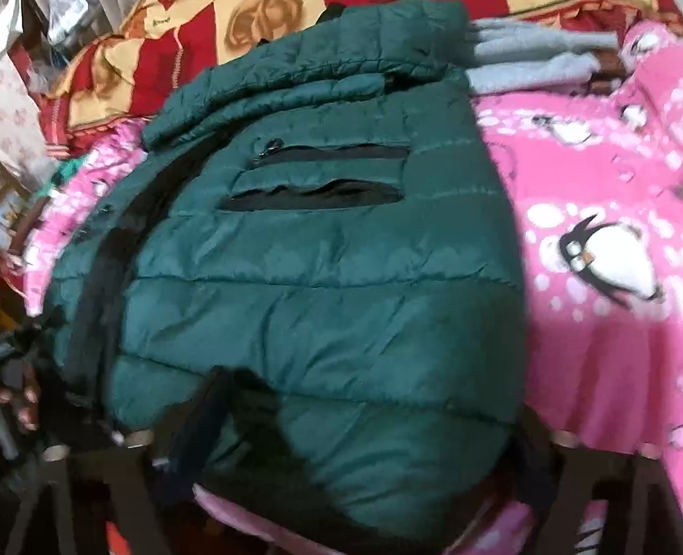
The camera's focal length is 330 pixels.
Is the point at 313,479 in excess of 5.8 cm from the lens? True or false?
True

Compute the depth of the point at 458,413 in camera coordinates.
7.9 cm

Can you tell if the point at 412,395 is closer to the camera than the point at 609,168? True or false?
True

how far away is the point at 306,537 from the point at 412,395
5.2 cm

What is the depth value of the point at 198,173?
23.1 cm

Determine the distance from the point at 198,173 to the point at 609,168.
28.7 cm

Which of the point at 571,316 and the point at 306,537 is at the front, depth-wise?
The point at 306,537

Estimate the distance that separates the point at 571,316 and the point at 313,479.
10.9 cm

